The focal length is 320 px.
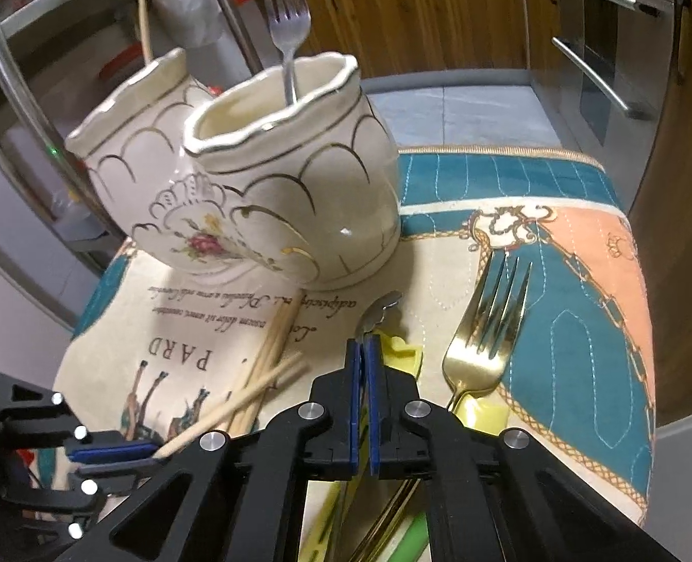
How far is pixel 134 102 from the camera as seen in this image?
0.10 meters

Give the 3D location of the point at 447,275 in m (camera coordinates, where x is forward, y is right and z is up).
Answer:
(0.151, 0.050, 0.003)

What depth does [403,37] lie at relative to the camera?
43.06 inches

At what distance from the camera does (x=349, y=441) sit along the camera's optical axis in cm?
7.1

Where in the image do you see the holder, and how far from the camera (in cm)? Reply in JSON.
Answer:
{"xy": [262, 188], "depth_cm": 10.7}

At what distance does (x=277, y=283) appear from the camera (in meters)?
0.18

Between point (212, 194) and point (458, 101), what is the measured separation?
139.5cm

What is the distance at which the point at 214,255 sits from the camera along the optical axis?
6.52 inches

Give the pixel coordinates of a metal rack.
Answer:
(19, 100)

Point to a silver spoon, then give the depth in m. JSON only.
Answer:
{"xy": [383, 309], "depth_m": 0.152}

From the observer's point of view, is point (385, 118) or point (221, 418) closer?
point (221, 418)

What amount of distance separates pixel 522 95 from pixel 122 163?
4.949ft

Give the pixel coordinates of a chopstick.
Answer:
(144,28)

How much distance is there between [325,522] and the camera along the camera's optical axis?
3.87 inches

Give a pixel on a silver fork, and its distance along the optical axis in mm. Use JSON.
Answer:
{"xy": [287, 18], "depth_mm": 120}

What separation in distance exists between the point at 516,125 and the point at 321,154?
1.21m

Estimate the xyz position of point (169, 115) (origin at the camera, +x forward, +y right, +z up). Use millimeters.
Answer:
(116, -83, 75)

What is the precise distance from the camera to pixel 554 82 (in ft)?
2.48

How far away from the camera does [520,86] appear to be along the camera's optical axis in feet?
3.69

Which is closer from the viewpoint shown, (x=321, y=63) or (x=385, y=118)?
(x=321, y=63)

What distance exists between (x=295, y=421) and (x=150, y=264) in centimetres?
23.2

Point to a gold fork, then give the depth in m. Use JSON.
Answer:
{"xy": [488, 337], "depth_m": 0.126}

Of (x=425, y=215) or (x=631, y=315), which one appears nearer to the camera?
(x=631, y=315)
